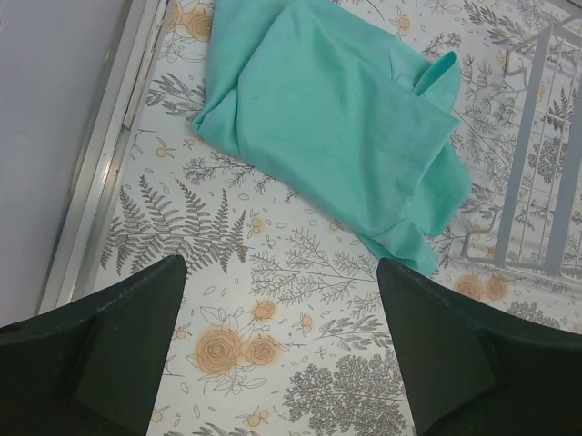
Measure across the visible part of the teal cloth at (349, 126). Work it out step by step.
Physical span ≈ 25.6 cm
Opposite edges: (209, 68), (467, 176)
Span in the image = √((467 − 209)² + (176 − 68)²) = 280 px
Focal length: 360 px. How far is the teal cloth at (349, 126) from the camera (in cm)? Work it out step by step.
Depth = focal length × physical span ÷ span in the image = 360 × 25.6 ÷ 280 = 32.9 cm
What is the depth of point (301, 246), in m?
0.351
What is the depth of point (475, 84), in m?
0.403
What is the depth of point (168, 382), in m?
0.320
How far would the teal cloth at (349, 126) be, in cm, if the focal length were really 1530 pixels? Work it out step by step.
Depth = focal length × physical span ÷ span in the image = 1530 × 25.6 ÷ 280 = 139.9 cm
